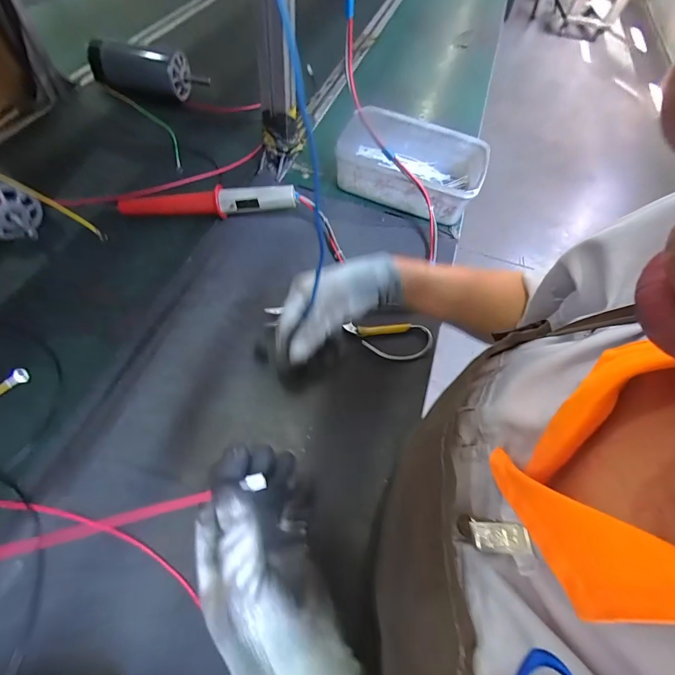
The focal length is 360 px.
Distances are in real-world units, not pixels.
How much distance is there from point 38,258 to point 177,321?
0.728 feet

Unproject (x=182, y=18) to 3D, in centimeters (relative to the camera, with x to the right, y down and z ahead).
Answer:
(-44.2, -91.1, 103.2)

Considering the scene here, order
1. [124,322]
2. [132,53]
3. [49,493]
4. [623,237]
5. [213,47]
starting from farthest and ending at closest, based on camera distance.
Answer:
[213,47] → [132,53] → [124,322] → [49,493] → [623,237]

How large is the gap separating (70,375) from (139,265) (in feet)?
0.55

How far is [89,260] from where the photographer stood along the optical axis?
1.607 feet

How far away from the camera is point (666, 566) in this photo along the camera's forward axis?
0.346 ft

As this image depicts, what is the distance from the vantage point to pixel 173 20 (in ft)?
3.37

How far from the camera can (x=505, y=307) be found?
37.1 cm

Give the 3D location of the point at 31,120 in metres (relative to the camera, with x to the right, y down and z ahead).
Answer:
(-0.553, -0.392, 0.654)

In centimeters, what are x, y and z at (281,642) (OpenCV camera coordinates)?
(-3.0, 16.6, 19.7)

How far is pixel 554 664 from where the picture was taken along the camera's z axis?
126 millimetres

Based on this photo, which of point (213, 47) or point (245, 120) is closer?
point (245, 120)

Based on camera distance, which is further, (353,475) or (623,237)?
(353,475)

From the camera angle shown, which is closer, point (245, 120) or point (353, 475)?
point (353, 475)

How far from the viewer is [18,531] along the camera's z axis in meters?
0.31

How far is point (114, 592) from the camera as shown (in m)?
0.30

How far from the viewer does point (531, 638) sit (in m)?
0.13

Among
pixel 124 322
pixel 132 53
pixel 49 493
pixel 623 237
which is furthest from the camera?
pixel 132 53

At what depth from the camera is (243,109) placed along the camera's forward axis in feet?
2.34

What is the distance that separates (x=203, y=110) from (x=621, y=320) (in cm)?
76.0

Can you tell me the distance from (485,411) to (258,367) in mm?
266

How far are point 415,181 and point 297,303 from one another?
28.6cm

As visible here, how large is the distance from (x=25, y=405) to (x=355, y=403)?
347 millimetres
